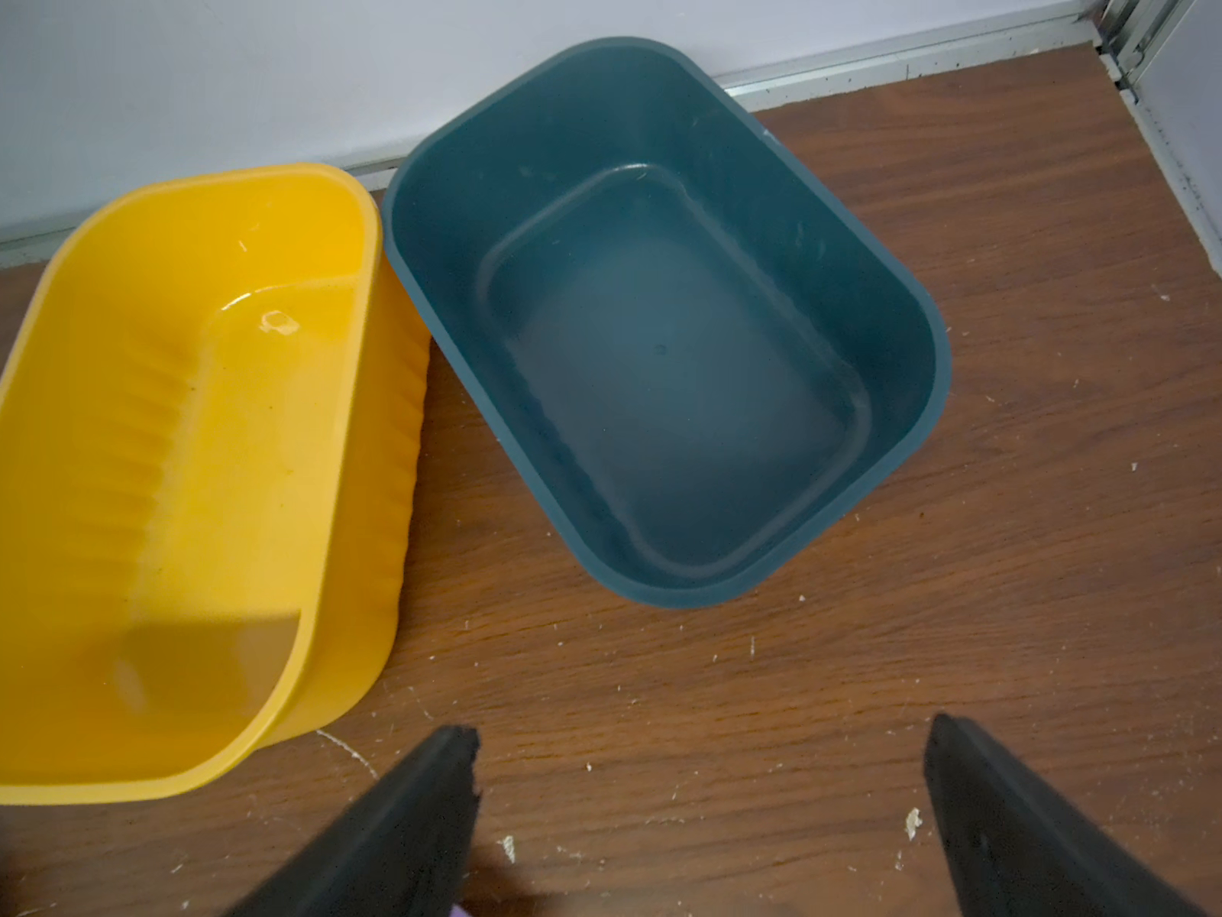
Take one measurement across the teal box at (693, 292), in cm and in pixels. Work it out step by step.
Real size ≈ 16.6 cm
Edge pixels: (490, 428), (835, 198)
Apparent size = √((835 - 490)² + (428 - 198)²) = 415 px
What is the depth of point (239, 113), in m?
0.30
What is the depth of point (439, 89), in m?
0.31
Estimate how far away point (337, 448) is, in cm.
19.2
